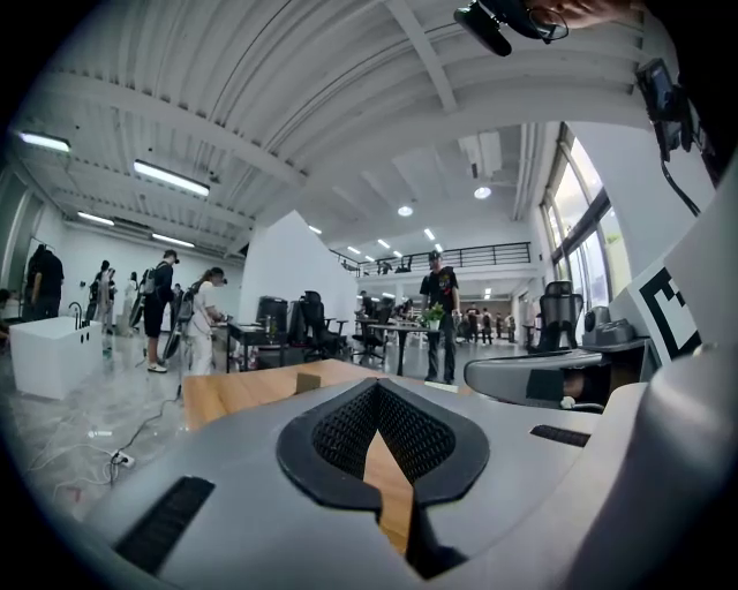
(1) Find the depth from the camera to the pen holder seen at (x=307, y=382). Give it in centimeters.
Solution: Approximately 49.2 cm.
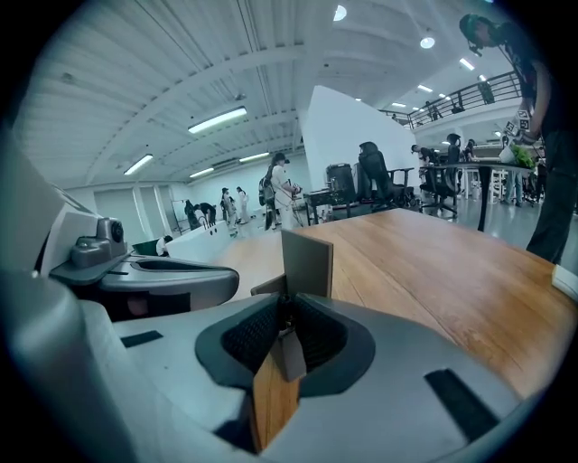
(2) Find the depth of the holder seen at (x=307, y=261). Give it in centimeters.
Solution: Approximately 14.1 cm.
